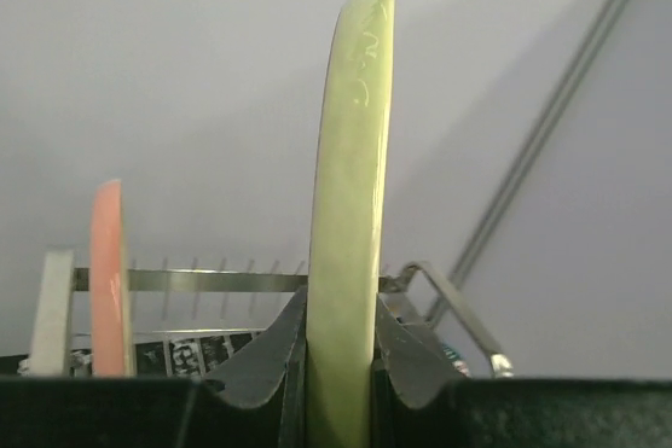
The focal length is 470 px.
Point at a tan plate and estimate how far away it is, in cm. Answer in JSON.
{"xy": [358, 89], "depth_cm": 9.9}
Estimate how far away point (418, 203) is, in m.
0.940
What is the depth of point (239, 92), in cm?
64.1
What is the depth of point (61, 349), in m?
0.306
